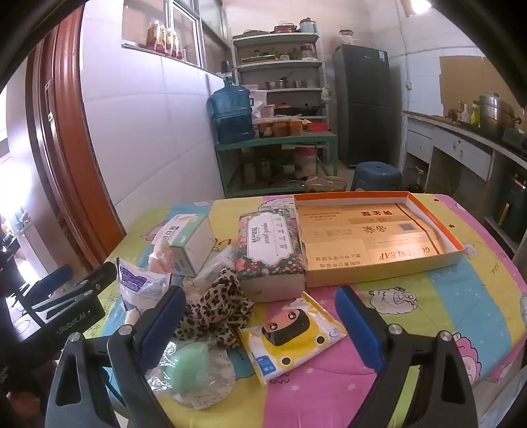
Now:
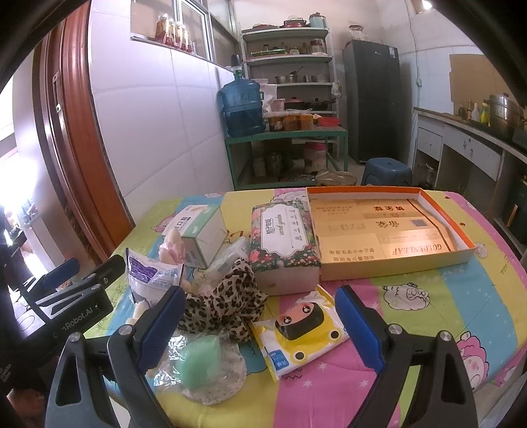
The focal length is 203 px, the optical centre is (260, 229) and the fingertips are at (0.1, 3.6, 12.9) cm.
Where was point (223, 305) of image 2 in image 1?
[209, 313]
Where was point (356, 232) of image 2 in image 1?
[343, 238]
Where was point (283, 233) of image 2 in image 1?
[269, 241]
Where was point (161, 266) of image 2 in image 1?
[150, 275]
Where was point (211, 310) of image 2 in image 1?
[199, 317]
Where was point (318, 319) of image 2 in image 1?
[303, 325]
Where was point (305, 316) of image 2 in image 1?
[290, 322]
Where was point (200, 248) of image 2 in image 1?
[188, 257]
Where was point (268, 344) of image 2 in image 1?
[255, 350]
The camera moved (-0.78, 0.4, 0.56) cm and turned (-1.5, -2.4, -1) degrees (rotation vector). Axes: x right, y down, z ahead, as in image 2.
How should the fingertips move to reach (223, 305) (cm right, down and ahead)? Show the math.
In image 1: (209, 313)
Lens distortion: small
With the camera's turn undone = (209, 313) rotated by (1.5, 2.4, 1) degrees = (217, 305)
Shift in x = 217 − 223 = -6 px, too small to triangulate
Depth by eye ≈ 18.1 cm
Right of the camera ≈ -3.6 cm
Down from the camera ≈ 7.2 cm
From the fingertips = (right, down, depth) − fingertips = (-3.6, 7.2, 18.1) − (0.1, 3.6, 12.9) = (-3.7, 3.6, 5.2) cm
If I closed now, would that point be between the fingertips? no
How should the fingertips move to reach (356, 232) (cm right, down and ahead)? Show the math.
In image 1: (343, 238)
Lens distortion: small
With the camera's turn undone = (343, 238) rotated by (1.5, 2.4, 1) degrees = (353, 234)
Shift in x = 353 − 356 = -3 px, too small to triangulate
Depth by eye ≈ 31.6 cm
Right of the camera ≈ 16.3 cm
Down from the camera ≈ 0.4 cm
From the fingertips = (right, down, depth) − fingertips = (16.3, 0.4, 31.6) − (0.1, 3.6, 12.9) = (16.2, -3.2, 18.7) cm
If I closed now, would that point be between the fingertips? no
